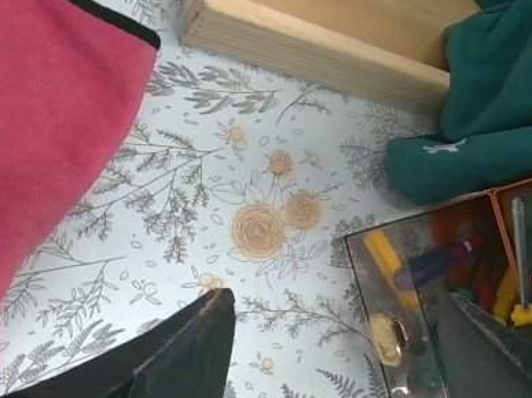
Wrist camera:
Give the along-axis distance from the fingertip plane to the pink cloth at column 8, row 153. About 14.6 cm, forward only.
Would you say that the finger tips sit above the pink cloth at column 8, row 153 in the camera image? No.
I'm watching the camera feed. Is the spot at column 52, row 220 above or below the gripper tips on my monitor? The spot at column 52, row 220 appears above the gripper tips in the shot.
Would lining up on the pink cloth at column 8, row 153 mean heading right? no
